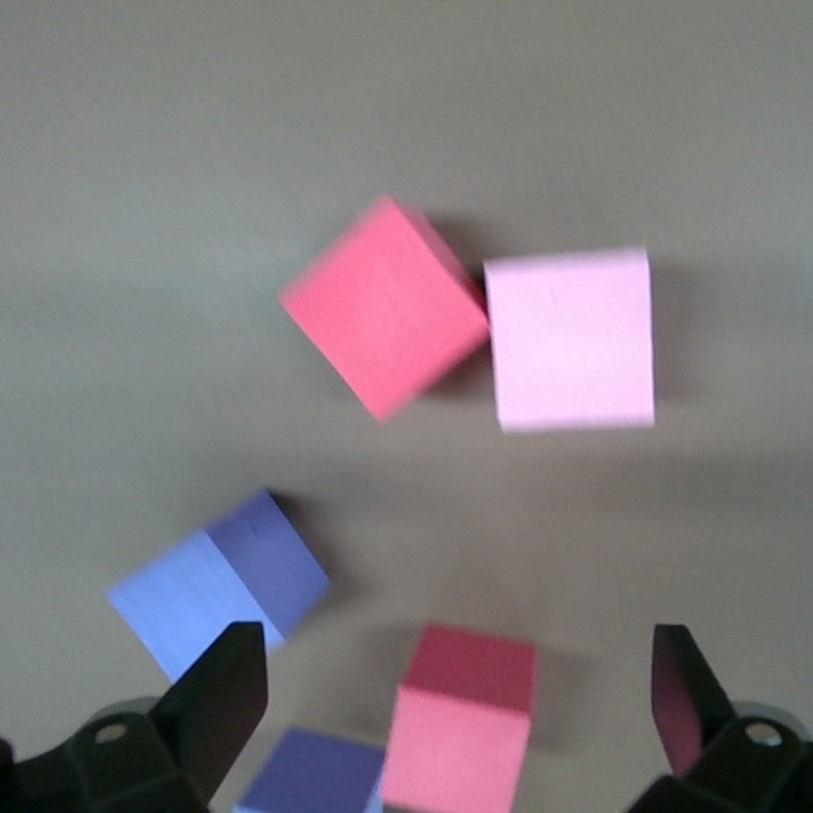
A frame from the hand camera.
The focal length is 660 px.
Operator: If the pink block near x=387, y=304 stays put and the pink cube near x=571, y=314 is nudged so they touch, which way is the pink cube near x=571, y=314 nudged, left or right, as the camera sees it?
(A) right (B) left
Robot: (B)
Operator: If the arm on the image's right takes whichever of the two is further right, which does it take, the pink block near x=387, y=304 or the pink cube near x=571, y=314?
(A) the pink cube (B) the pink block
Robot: (A)
